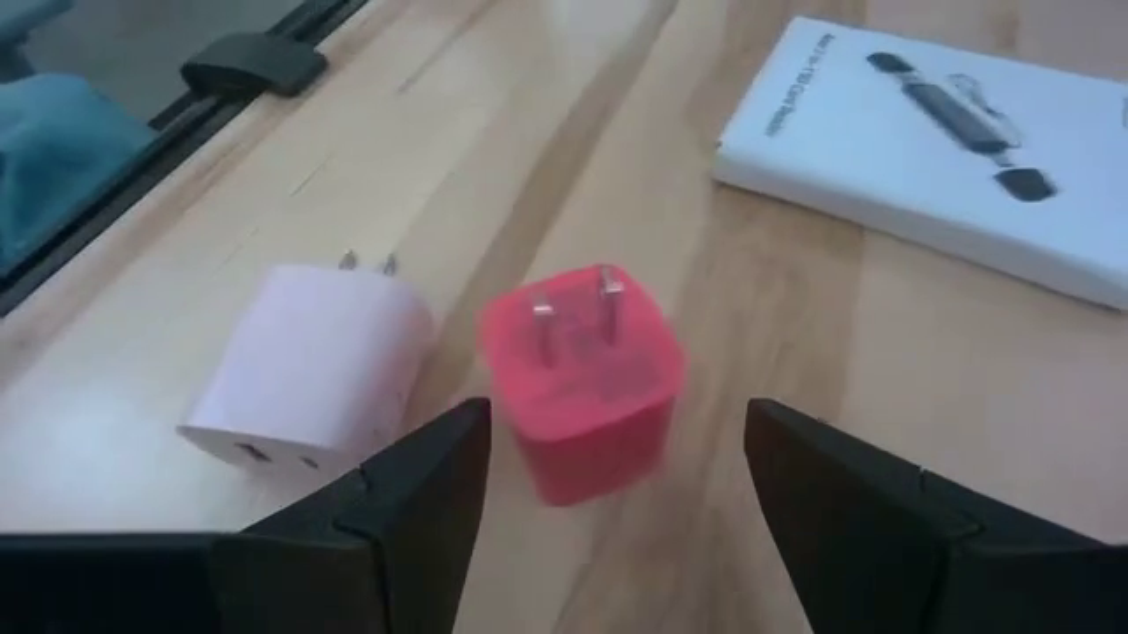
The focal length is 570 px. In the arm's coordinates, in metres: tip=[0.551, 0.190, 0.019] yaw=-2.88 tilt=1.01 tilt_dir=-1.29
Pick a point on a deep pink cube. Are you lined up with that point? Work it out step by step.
Deep pink cube: at (582, 377)
Going straight down, the gripper lands at: (621, 418)
Error right in the image ≈ -0.007 m
Error up in the image ≈ 0.005 m
Image right, in the arm's axes = (cos(yaw), sin(yaw)) = (cos(-2.88), sin(-2.88)) = (-0.966, -0.259)
Image up, in the arm's axes = (-sin(yaw), cos(yaw)) = (0.259, -0.966)
Move = error right × image right + error up × image up = -0.007 × (-0.966, -0.259) + 0.005 × (0.259, -0.966) = (0.008, -0.003) m
Target = tip + move = (0.551, 0.190) + (0.008, -0.003) = (0.559, 0.187) m
Distance to move = √(0.008² + (-0.003)²) = 0.009 m
Lined up (within 0.02 m)? 0.009 < 0.02, so yes
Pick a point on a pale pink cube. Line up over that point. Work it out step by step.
Pale pink cube: at (316, 368)
Going straight down, the gripper lands at: (621, 418)
Error right in the image ≈ -0.064 m
Error up in the image ≈ 0.014 m
Image right, in the arm's axes = (cos(yaw), sin(yaw)) = (cos(-2.88), sin(-2.88)) = (-0.966, -0.259)
Image up, in the arm's axes = (-sin(yaw), cos(yaw)) = (0.259, -0.966)
Move = error right × image right + error up × image up = -0.064 × (-0.966, -0.259) + 0.014 × (0.259, -0.966) = (0.065, 0.003) m
Target = tip + move = (0.551, 0.190) + (0.065, 0.003) = (0.616, 0.193) m
Distance to move = √(0.065² + 0.003²) = 0.065 m
Already lined up (within 0.02 m)? 0.065 ≥ 0.02, so no
